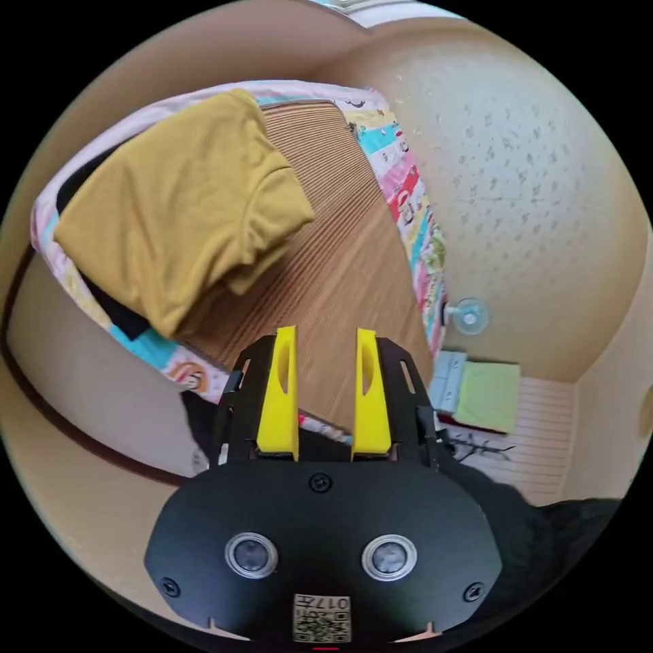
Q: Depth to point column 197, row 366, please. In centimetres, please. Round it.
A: It's about 29 centimetres away.
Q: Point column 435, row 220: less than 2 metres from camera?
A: Yes.
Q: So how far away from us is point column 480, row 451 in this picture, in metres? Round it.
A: 1.56 metres or so.
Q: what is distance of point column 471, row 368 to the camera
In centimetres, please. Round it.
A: About 194 centimetres.
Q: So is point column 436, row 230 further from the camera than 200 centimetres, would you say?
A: No.
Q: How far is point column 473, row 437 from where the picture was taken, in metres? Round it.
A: I'd say 1.69 metres.
